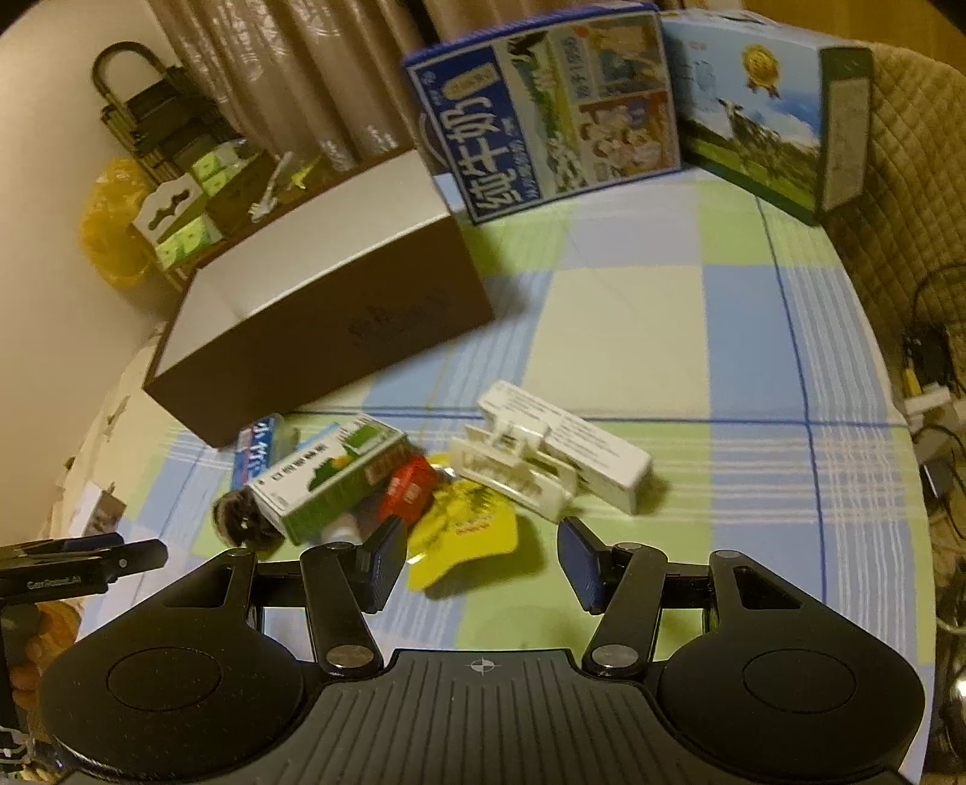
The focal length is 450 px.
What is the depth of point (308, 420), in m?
0.417
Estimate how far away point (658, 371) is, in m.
0.321
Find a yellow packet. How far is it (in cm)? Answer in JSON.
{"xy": [471, 522], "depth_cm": 27.0}
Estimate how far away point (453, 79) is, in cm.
36.5
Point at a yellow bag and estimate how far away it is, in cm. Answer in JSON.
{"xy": [112, 243], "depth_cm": 110.5}
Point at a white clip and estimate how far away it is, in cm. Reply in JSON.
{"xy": [505, 459], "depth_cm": 26.3}
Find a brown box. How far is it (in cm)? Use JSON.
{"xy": [360, 279], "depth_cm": 33.9}
